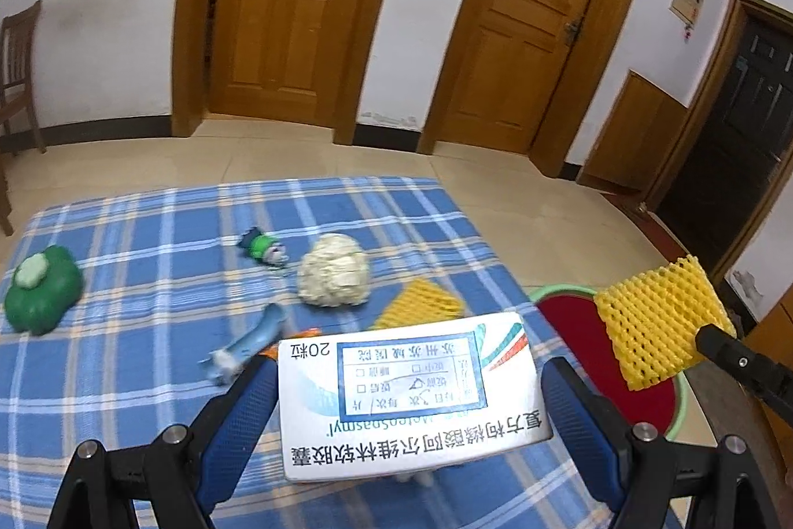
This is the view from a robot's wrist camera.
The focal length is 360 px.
<question>Does dragging the blue-grey tube leftward take it away from the middle of the image?</question>
<answer>yes</answer>
<question>After turning this image 90 degrees to the left, is the green-rimmed red bin at (x=663, y=403) in the bottom or top half?</question>
<answer>top</answer>
<question>Suppose the green-rimmed red bin at (x=663, y=403) gets flicked horizontally so it crosses the whole picture before leaving. Does it go left or right?</question>
<answer>left</answer>
